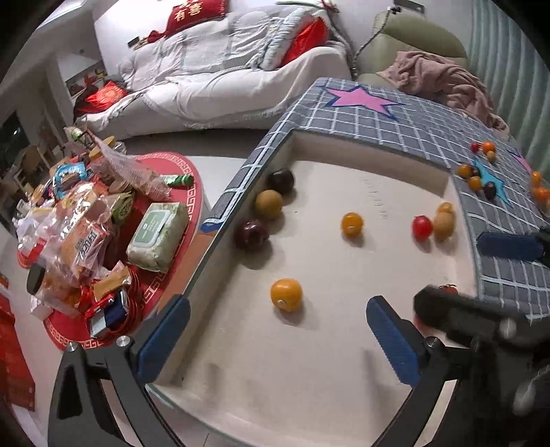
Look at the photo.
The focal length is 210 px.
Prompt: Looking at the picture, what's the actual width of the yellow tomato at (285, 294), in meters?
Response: 0.022 meters

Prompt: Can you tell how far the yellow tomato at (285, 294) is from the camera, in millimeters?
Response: 135 millimeters

